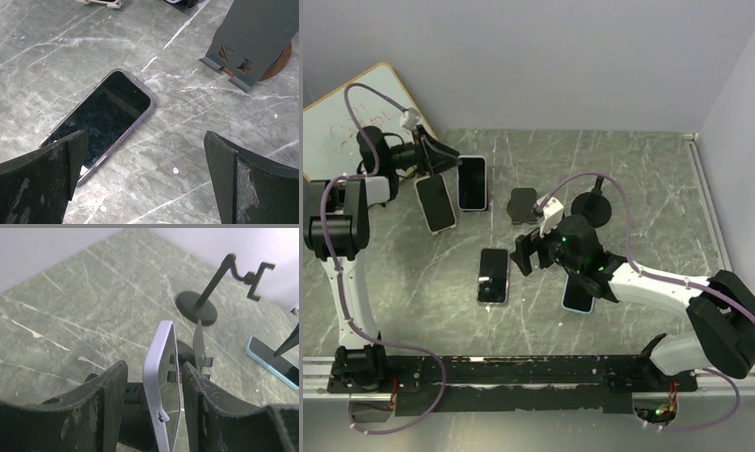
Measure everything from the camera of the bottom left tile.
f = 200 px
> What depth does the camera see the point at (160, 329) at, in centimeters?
Close to 17.8 cm.
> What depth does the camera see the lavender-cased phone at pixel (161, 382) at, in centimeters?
Close to 15.5 cm.
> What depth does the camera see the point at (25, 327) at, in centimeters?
Close to 30.5 cm.
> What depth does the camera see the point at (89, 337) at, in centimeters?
Close to 33.3 cm.
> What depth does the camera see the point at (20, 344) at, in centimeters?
Close to 28.5 cm.
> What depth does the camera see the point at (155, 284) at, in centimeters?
Close to 50.8 cm.
